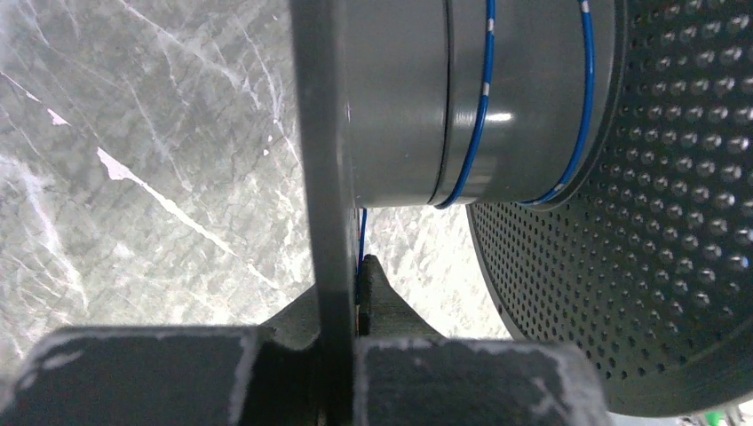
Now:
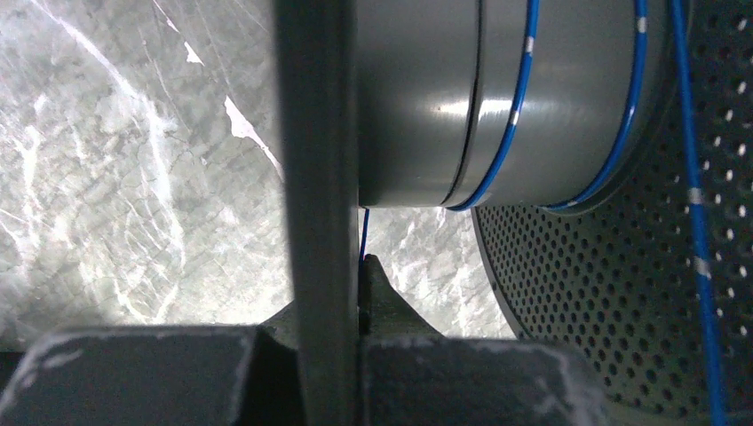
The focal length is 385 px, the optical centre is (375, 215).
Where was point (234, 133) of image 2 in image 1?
[112, 177]
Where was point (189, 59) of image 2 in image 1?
[55, 121]
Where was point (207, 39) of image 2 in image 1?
[69, 103]
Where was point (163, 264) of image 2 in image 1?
[65, 311]
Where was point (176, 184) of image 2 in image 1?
[64, 232]
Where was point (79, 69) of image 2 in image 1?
out of view
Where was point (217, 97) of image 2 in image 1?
[89, 149]
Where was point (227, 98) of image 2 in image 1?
[99, 149]
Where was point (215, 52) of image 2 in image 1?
[79, 113]
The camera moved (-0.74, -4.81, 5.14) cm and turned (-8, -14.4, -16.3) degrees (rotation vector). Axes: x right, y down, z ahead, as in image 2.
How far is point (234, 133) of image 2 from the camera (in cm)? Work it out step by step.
Same point in image 1: (112, 177)
Lens distortion: small
Without the rotation = (112, 177) rotated by (8, 14.4, 16.3) degrees = (254, 76)
Shift in y = 76 - 133 = -57 px
Pixels from centre = 76 - 215 = -139 px
Depth = (focal length × move down - pixels from centre × move ahead) / shift = (385 × (-4.81) - (-139) × 5.14) / (-57) = (-1851.85 - (-714.46)) / (-57) = -1137.39 / (-57) = 20.0 cm
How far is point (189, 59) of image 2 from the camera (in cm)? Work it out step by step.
Same point in image 1: (55, 121)
Lens distortion: small
Without the rotation = (55, 121) rotated by (8, 14.4, 16.3) degrees = (220, 14)
Shift in y = 14 - 59 = -45 px
Pixels from centre = 14 - 215 = -201 px
Depth = (focal length × move down - pixels from centre × move ahead) / shift = (385 × (-4.81) - (-201) × 5.14) / (-45) = (-1851.85 - (-1033.14)) / (-45) = -818.71 / (-45) = 18.2 cm
